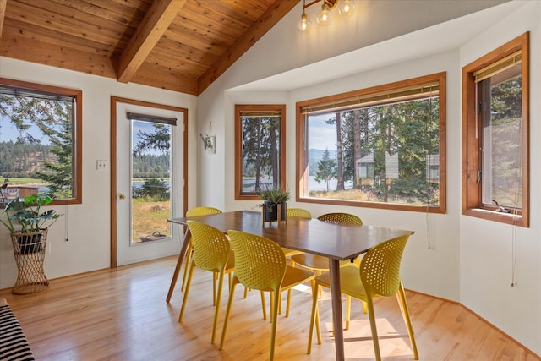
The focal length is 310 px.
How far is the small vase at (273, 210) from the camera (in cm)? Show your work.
Edges: (262, 210), (286, 210)
Physical span ≈ 19.0 cm
Apparent span = 286 − 262 = 24 px
Distance from the camera = focal length × physical span ÷ apparent span = 310 × 19.0 ÷ 24 = 245.4 cm
